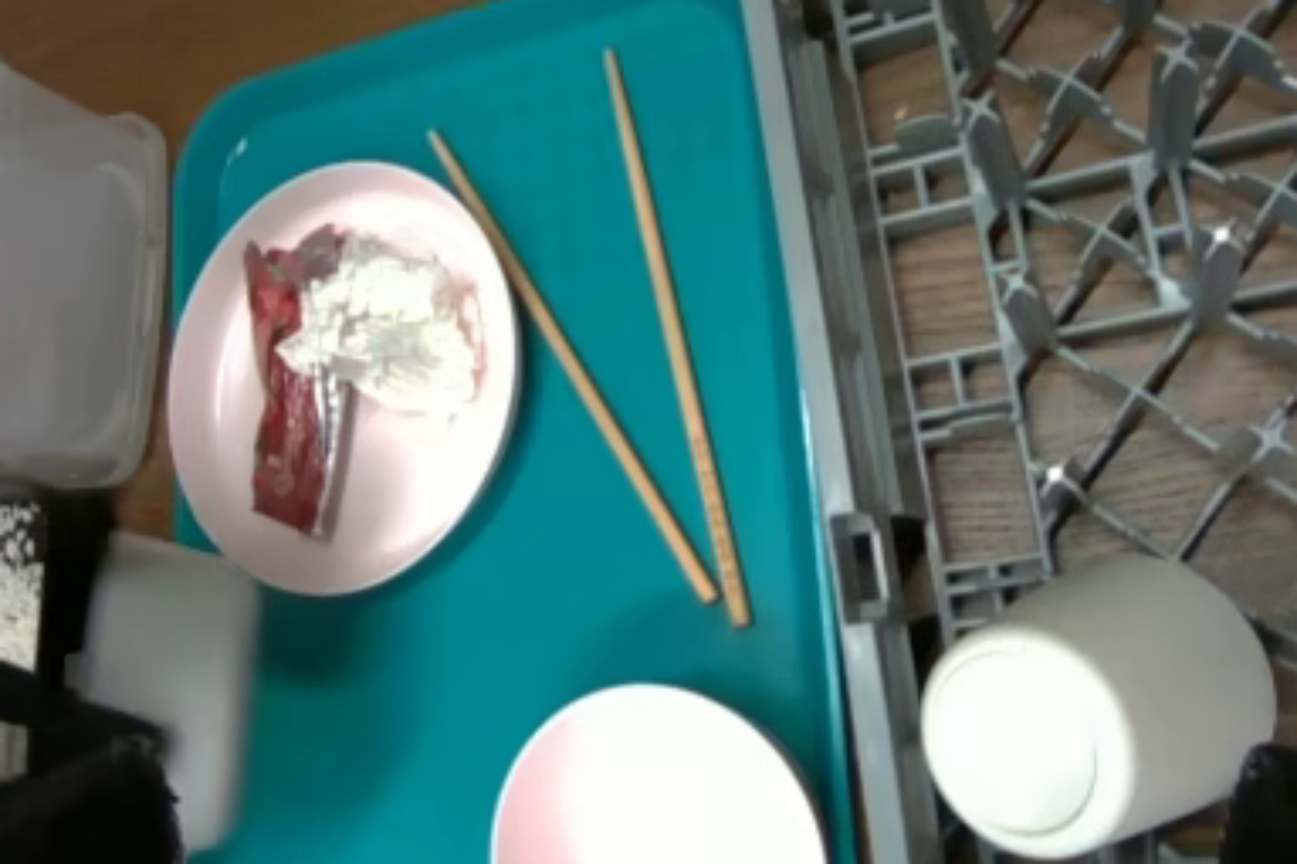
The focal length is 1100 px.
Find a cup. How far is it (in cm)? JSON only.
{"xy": [1098, 703], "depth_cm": 25.5}
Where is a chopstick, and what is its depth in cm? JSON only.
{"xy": [506, 252], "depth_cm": 46.4}
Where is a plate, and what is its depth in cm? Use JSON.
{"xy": [421, 459], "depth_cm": 46.5}
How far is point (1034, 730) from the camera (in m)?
0.261
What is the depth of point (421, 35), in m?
0.486
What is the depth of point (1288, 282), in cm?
34.1
